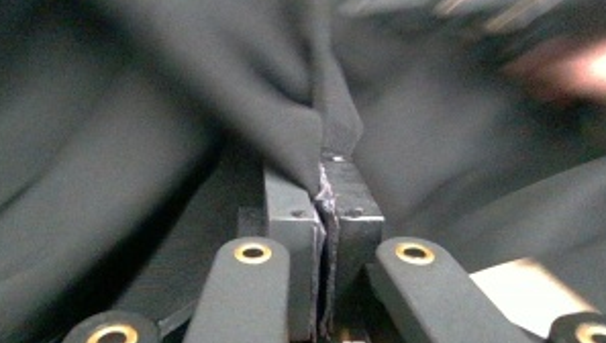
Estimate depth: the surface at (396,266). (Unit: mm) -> 74 millimeters
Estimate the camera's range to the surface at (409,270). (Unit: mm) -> 73 millimeters
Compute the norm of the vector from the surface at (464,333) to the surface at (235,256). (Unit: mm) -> 36 millimeters
